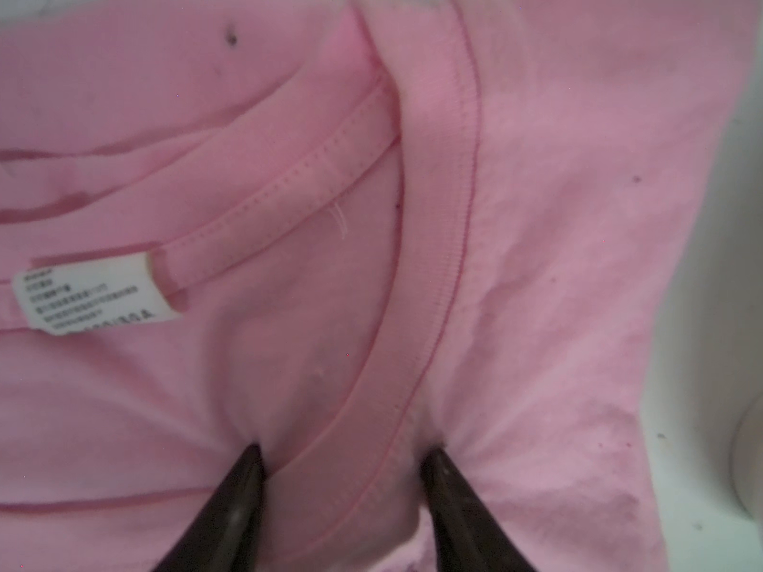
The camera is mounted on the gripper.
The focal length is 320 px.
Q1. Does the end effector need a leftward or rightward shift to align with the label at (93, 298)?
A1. left

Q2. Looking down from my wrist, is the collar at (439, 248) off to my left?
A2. nope

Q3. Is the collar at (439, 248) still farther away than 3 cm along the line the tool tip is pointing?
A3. nope

